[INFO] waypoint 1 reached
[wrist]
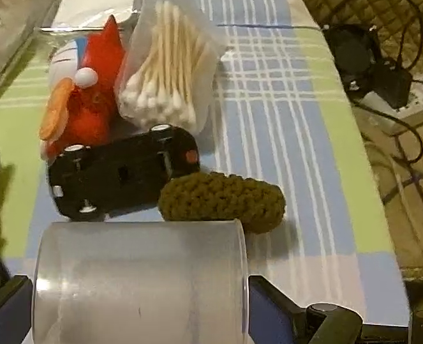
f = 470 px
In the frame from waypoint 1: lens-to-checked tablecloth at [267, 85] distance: 27 centimeters
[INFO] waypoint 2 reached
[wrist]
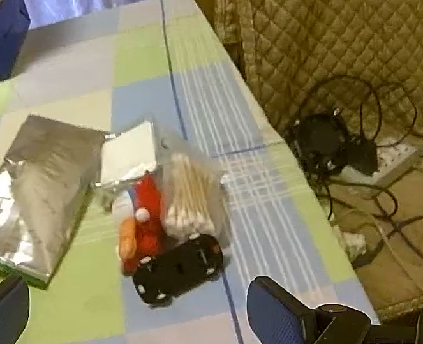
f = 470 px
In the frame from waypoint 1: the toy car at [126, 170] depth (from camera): 20 centimeters
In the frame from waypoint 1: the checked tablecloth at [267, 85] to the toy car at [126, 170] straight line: 11 centimeters
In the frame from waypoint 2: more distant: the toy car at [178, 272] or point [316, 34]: point [316, 34]
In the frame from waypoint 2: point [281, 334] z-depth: 11 centimeters
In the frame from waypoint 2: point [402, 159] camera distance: 84 centimeters
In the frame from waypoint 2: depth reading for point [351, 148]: 85 centimeters
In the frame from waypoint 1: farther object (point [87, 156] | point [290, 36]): point [290, 36]
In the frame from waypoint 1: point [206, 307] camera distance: 13 centimeters
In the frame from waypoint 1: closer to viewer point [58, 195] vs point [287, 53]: point [58, 195]
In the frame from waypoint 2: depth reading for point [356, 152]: 84 centimeters
